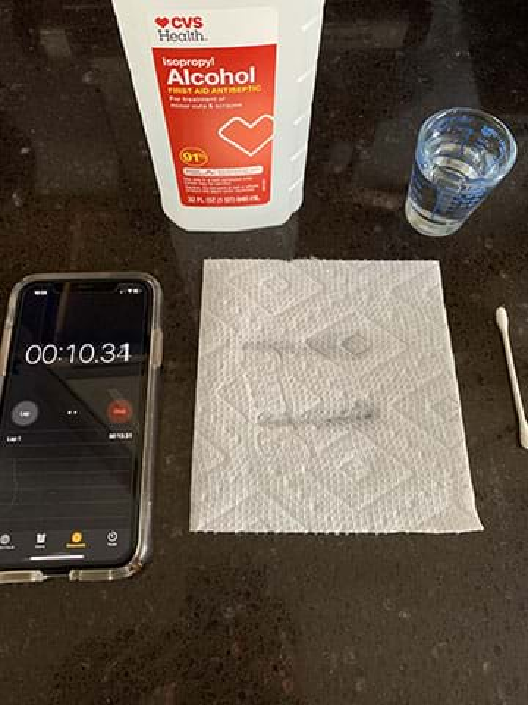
Input: Ignore everything else; how wide is the bottle label at (219, 100)? Answer in cm. Just the number.
Output: 5.2
Input: Ignore everything else; how wide is the clear drinking glass at (456, 168)? Answer in cm. Just the number.
Output: 4.9
Input: Ignore everything else; how wide is the glass rim at (486, 118)? Answer in cm. Just the number.
Output: 5.0
